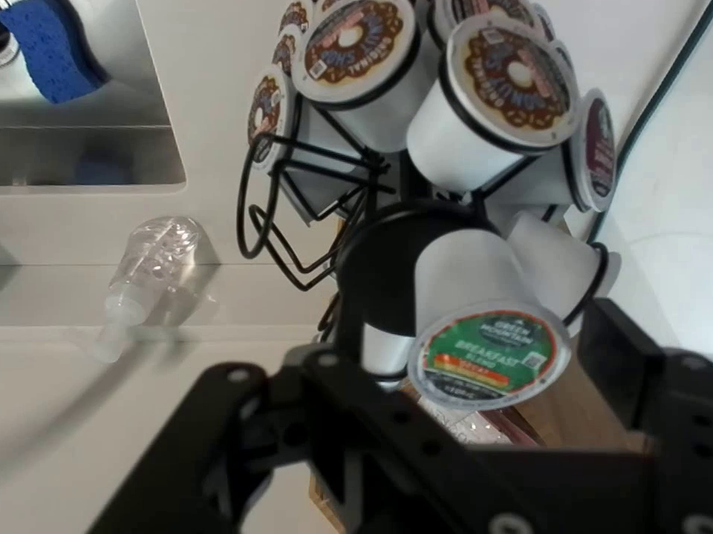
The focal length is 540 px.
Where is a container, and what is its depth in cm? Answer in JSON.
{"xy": [496, 116], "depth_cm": 16.4}
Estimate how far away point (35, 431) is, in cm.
51.6
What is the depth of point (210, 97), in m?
0.517
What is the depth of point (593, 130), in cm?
21.5
